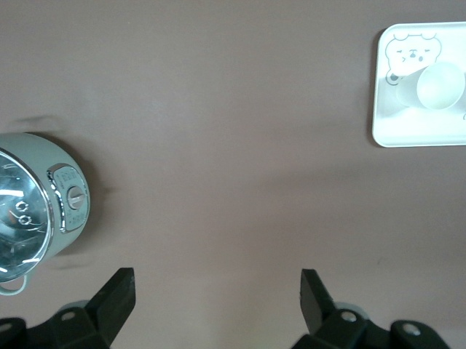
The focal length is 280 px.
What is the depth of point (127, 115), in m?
0.55
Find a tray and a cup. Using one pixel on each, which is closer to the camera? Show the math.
Tray: at (410, 47), depth ≈ 51.6 cm
Cup: at (434, 87), depth ≈ 46.7 cm
Compare the depths: 46.7 < 51.6
Answer: cup
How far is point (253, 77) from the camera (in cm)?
53.1
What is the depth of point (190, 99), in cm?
54.0
